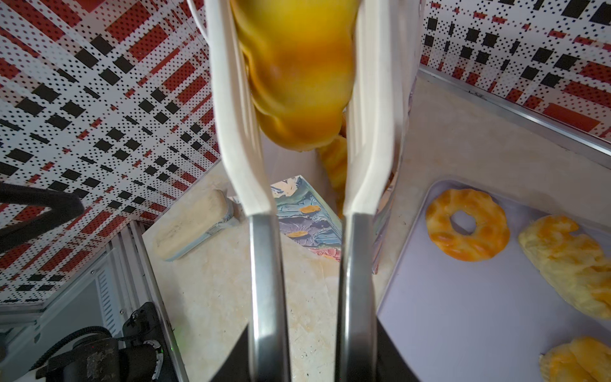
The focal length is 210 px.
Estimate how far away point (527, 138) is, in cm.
35.9
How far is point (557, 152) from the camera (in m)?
0.339
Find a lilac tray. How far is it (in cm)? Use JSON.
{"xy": [472, 320], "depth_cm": 29.0}
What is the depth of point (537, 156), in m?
0.344
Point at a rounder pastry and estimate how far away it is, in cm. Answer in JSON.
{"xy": [476, 247], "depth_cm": 29.9}
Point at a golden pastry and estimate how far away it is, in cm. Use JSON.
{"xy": [563, 271], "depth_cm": 25.6}
